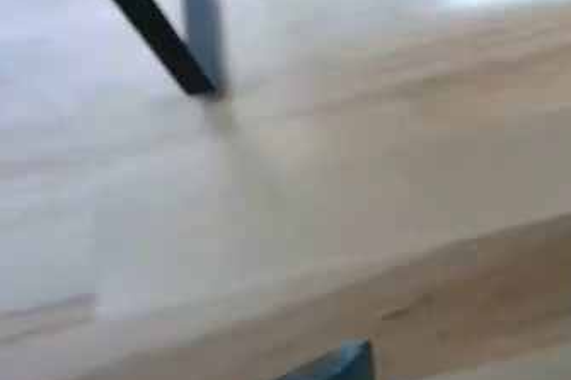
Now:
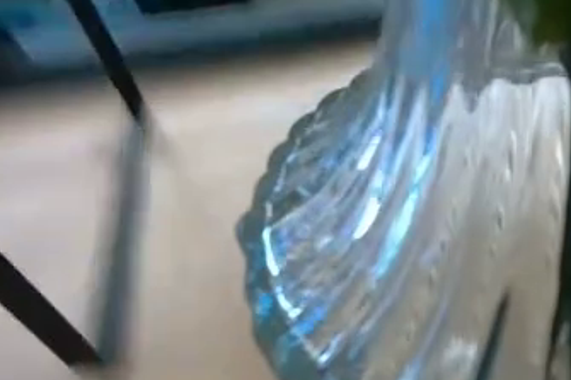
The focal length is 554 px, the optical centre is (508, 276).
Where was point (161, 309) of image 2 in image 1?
[264, 36]
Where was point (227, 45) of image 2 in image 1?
out of view
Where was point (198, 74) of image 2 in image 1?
out of view
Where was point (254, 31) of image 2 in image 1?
out of view
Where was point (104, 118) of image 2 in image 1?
out of view
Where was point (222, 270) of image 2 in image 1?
out of view
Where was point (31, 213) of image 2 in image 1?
out of view
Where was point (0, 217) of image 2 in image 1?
out of view
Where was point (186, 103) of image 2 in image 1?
out of view
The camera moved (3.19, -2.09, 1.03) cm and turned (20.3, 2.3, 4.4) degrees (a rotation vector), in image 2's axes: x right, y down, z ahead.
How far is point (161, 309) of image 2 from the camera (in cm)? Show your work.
In image 1: (264, 36)
Lens distortion: small
Without the rotation = (264, 36) rotated by (-20.3, -2.3, -4.4) degrees = (247, 262)
Parallax in x = 247 - 161 = 86 px
Pixels from centre = 247 - 508 = -261 px
Depth = (focal length × move right - pixels from centre × move ahead) / parallax = (554 × 3.19 - (-261) × 1.03) / 86 = (1767.26 - (-268.83)) / 86 = 2036.09 / 86 = 23.7 cm
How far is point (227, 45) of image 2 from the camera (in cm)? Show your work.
In image 1: out of view, so can't triangulate
Depth by eye ≈ 37.6 cm
